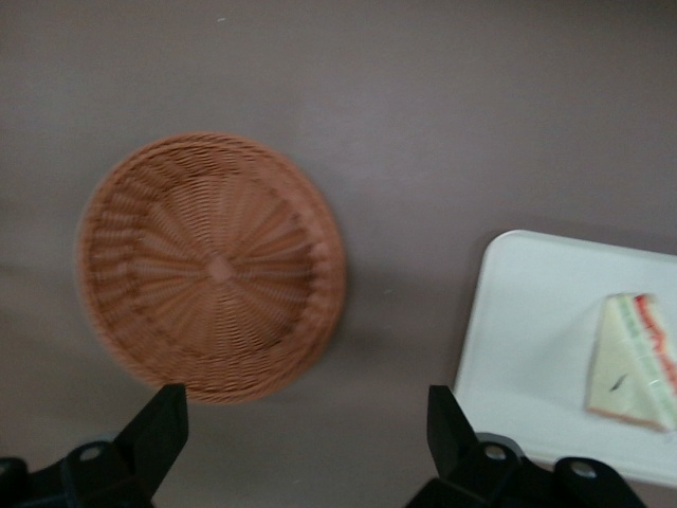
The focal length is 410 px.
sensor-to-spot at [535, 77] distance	440 mm
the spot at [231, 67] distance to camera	460 mm
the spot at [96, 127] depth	479 mm
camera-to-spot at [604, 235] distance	457 mm
